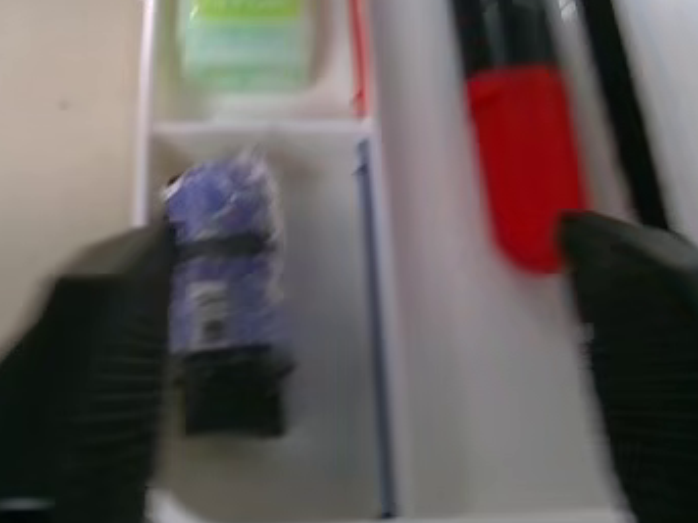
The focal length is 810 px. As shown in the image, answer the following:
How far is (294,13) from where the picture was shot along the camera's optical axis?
144 millimetres

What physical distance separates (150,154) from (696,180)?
0.097 meters

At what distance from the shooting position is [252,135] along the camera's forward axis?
137 millimetres

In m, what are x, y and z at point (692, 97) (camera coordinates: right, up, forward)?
(0.064, 0.031, 0.150)

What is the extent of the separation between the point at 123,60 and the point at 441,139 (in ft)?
0.216

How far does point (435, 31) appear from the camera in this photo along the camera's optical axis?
0.533ft

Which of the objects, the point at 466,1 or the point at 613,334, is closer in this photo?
the point at 613,334

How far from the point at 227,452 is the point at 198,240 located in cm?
3.2

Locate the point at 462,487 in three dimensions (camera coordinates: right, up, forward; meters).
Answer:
(0.017, -0.033, 0.125)

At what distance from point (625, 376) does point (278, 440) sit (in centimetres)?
5.9

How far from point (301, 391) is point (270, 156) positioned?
0.041 metres

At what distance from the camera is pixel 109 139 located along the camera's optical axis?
15.1 centimetres

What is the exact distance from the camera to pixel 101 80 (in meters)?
0.155

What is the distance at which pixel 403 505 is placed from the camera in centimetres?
11.8

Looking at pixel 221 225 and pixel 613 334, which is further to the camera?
pixel 221 225

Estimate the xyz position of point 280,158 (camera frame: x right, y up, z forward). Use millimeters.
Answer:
(-12, 18, 142)

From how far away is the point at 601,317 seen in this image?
0.093 metres

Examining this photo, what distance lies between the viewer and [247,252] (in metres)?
0.124

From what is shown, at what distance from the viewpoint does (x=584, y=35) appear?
165mm

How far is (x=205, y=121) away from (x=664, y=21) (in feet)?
0.297
